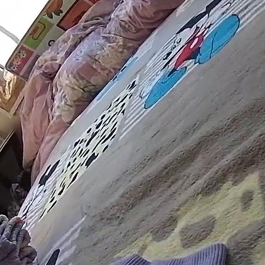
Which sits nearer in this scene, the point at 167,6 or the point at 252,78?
the point at 252,78

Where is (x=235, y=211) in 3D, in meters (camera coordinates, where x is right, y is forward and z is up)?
(0.057, 0.189, -0.042)

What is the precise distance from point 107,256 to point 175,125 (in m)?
0.143

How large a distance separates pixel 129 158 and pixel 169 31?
0.575 metres

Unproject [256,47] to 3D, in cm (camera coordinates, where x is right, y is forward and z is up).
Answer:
(11.4, 32.4, 8.5)

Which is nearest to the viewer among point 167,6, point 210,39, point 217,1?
point 210,39

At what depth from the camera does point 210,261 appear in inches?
6.11

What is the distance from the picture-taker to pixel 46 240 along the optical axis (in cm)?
52.5

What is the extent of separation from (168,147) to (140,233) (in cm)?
9.2

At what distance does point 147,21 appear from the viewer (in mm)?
1178

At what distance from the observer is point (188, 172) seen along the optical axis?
0.267 m

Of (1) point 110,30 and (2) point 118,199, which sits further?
(1) point 110,30

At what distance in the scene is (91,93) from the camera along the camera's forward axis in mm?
1320

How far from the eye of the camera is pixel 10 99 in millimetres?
1904

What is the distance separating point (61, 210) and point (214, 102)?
0.330 metres

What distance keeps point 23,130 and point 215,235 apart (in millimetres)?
1611

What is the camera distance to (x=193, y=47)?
0.541 metres

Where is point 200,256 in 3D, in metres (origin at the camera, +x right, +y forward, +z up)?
(0.032, 0.165, -0.059)

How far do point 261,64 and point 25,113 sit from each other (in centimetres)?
148.0

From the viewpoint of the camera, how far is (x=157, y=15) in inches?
45.48

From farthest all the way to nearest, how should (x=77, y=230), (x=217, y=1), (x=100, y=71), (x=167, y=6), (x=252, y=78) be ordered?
(x=100, y=71) → (x=167, y=6) → (x=217, y=1) → (x=77, y=230) → (x=252, y=78)

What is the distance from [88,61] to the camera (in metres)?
1.315

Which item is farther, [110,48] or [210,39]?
[110,48]
